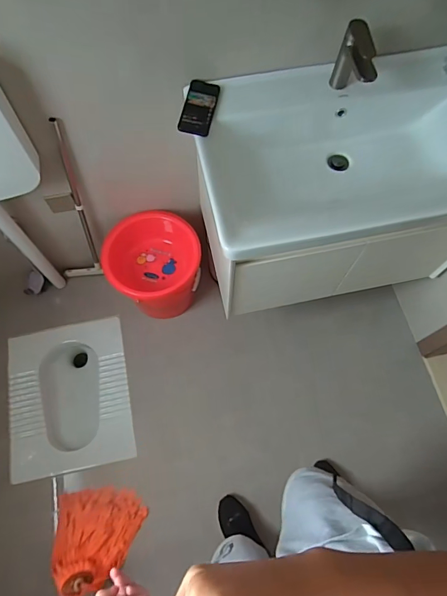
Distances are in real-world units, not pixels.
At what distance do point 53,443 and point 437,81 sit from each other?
172.4cm

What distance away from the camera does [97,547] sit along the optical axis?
131.7 cm

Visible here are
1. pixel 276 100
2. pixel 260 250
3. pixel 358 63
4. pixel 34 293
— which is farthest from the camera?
pixel 34 293

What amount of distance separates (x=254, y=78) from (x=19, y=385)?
1.392m

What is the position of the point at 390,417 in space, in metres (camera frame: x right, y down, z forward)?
(0.703, 0.503, 1.674)

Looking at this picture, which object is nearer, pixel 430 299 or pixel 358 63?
pixel 358 63

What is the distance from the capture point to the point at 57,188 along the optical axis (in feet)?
4.071

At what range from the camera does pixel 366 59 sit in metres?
0.868

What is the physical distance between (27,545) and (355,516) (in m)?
1.498

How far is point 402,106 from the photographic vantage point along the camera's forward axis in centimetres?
109.2

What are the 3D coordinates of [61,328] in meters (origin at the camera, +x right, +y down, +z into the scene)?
(-0.668, 0.125, 1.640)

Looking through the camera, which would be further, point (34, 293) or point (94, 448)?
point (34, 293)

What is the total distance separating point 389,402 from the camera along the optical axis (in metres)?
1.682

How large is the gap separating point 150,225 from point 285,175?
0.494m

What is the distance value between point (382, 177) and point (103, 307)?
1.232m

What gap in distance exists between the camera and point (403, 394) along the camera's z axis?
5.422 ft

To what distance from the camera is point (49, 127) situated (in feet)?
3.432

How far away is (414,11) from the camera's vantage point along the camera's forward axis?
0.962 m

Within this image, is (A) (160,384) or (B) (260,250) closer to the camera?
(B) (260,250)

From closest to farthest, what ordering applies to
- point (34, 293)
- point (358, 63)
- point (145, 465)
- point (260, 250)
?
point (358, 63) < point (260, 250) < point (145, 465) < point (34, 293)

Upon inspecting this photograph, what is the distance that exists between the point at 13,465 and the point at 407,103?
174.5 cm

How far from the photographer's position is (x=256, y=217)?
124.8cm

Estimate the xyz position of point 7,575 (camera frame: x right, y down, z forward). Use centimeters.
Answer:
(-81.1, 104.3, 149.3)
